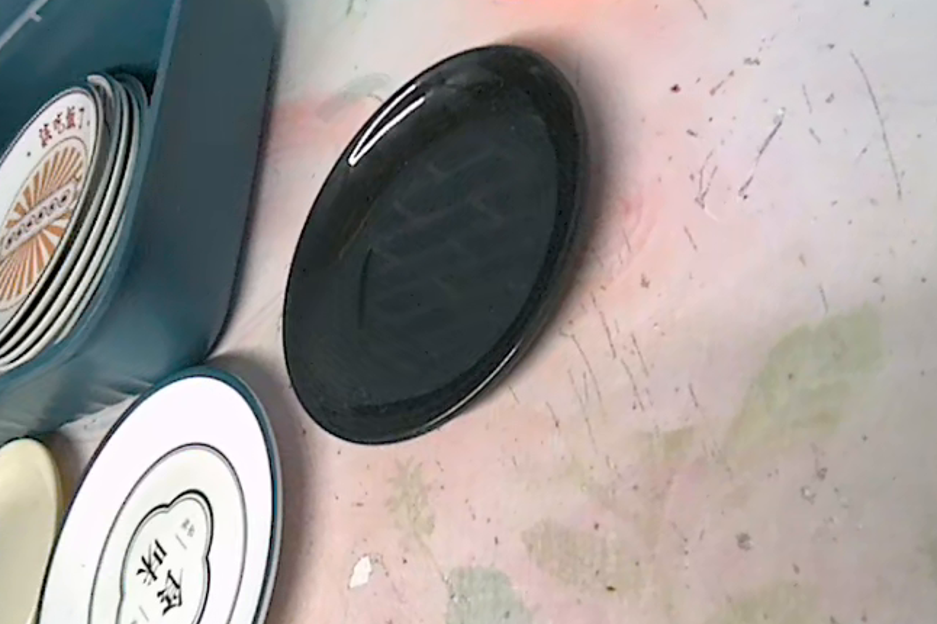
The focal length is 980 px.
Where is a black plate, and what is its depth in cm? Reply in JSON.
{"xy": [435, 245], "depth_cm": 38.1}
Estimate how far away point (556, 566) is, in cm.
30.1
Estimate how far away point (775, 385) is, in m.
0.27
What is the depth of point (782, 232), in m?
0.28
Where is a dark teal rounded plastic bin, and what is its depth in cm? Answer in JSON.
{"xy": [116, 22], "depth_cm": 59.6}
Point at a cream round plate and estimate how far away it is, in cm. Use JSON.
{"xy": [164, 549], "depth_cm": 44.9}
